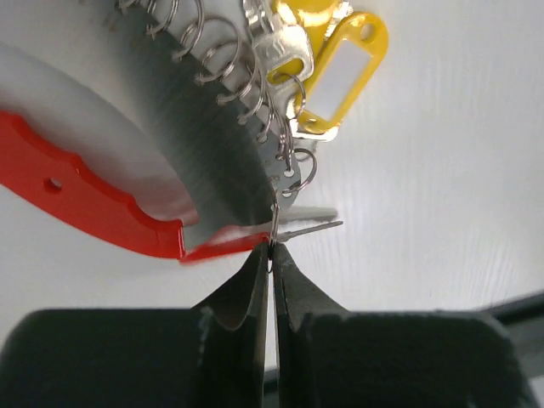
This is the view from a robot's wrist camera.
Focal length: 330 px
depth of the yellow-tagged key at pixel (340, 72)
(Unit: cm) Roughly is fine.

It's about 13 cm away.

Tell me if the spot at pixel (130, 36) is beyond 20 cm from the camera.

No.

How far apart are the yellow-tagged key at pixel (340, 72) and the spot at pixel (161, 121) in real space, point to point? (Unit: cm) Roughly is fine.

That's roughly 7 cm.

